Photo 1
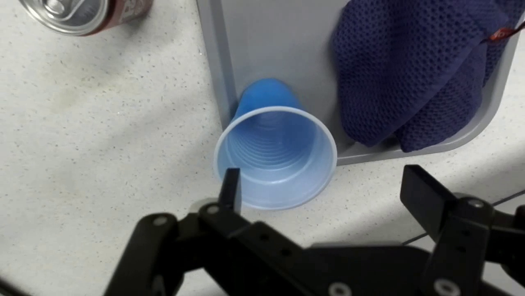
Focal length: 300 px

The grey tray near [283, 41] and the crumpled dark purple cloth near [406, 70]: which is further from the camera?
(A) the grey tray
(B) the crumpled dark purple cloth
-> A
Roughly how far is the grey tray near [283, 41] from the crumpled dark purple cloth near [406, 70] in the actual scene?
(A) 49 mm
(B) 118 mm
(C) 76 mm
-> B
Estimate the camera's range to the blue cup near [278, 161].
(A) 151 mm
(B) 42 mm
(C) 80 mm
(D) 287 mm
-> D
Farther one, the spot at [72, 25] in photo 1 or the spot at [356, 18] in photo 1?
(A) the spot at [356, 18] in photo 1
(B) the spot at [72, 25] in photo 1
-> A
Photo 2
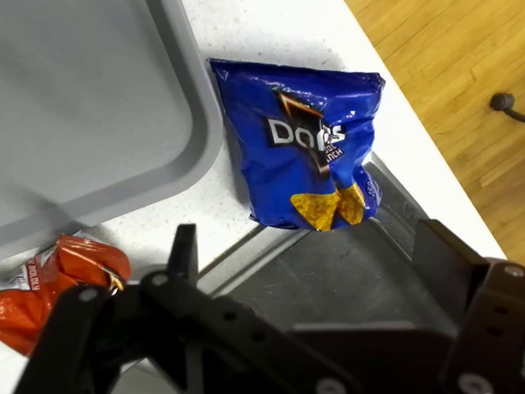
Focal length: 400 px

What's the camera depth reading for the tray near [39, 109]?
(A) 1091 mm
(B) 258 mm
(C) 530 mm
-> B
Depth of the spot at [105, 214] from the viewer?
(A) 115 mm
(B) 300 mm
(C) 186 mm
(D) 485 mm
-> B
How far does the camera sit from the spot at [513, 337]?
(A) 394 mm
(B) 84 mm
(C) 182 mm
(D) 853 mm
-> B
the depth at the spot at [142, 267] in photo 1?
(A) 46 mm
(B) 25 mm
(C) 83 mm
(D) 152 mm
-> C
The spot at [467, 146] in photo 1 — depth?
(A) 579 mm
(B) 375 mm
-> B
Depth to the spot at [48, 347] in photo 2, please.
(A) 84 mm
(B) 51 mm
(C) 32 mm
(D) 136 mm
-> A
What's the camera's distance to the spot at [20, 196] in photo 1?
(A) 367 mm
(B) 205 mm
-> A
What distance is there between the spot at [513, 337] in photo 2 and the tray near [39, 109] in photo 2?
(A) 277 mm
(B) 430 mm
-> A
